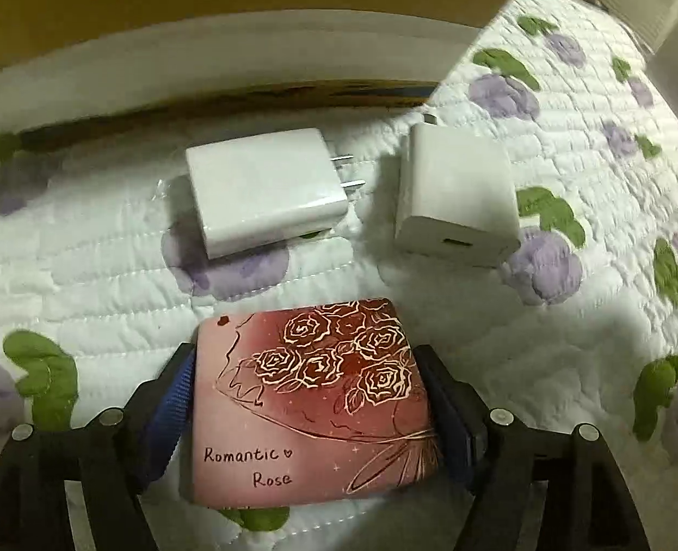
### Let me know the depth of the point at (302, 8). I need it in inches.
It's roughly 3.1 inches from the lens.

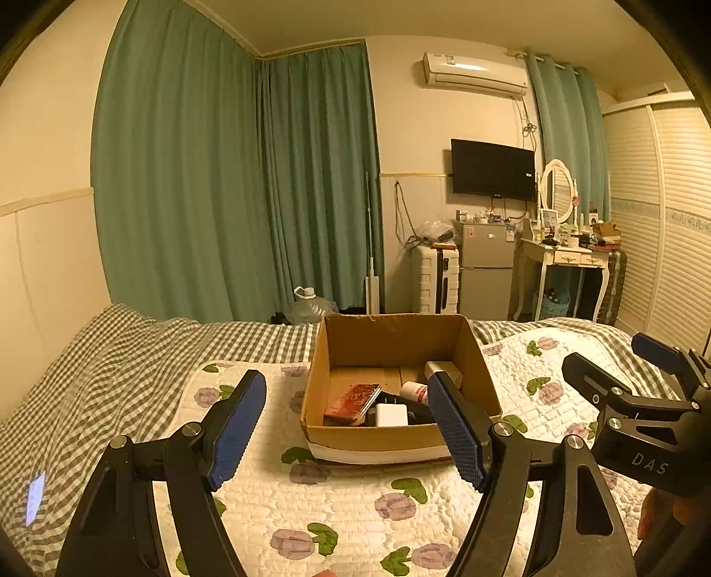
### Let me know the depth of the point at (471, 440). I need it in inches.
It's roughly 3.0 inches from the lens.

